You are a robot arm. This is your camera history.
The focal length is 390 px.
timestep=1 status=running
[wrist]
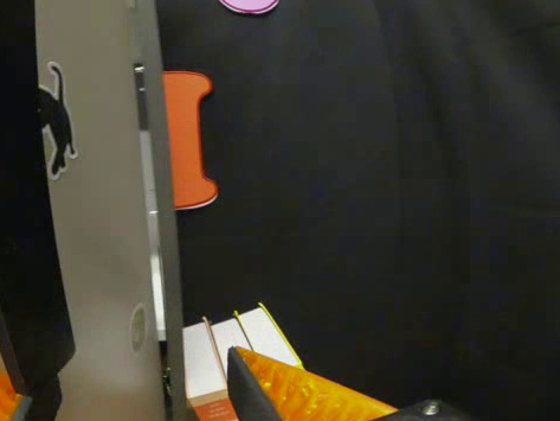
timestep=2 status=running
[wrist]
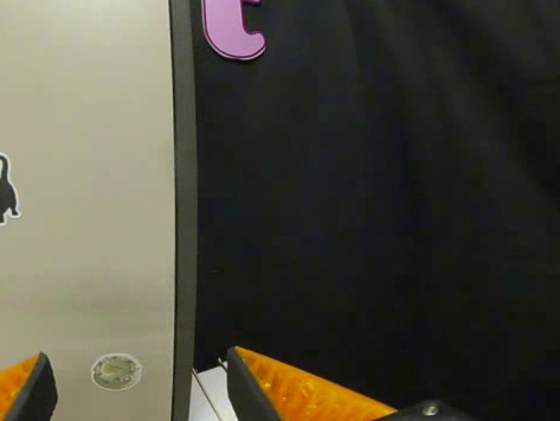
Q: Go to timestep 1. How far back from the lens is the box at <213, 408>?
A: 355 mm
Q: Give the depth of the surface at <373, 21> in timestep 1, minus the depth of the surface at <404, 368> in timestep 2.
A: -176 mm
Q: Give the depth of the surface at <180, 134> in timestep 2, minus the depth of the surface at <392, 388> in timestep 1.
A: -752 mm
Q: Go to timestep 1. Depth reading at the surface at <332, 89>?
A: 806 mm
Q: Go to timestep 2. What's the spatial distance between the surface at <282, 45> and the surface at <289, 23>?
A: 89 mm
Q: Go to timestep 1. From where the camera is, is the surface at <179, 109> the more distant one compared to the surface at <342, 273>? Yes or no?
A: No
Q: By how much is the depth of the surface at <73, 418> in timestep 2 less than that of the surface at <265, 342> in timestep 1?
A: 173 mm
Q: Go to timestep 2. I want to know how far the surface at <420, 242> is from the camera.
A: 973 mm
